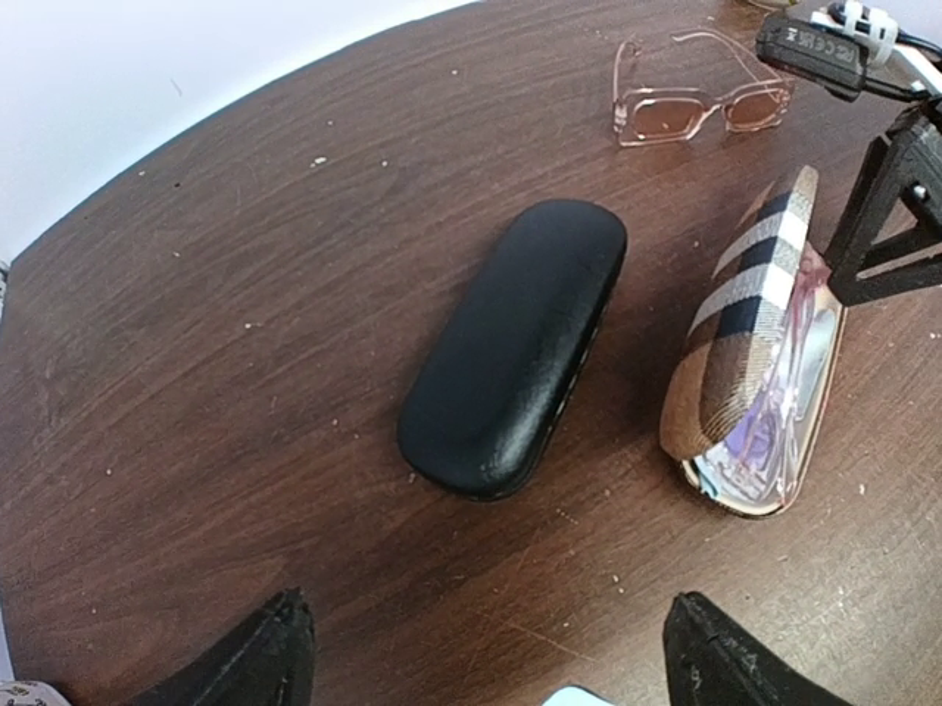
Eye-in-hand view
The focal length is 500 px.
Q1. What's the black case located at (486, 400)'s width? A rough figure will do. Write numbers in words.
A1. Six centimetres.

Q2. please estimate depth for the plaid case located at (738, 330)
A rough figure will do. Write numbers in words.
A2. Fifteen centimetres.

Q3. What is the distance between the camera and the black case located at (486, 400)? A rough figure will do. Write numbers in words.
A3. Twenty centimetres.

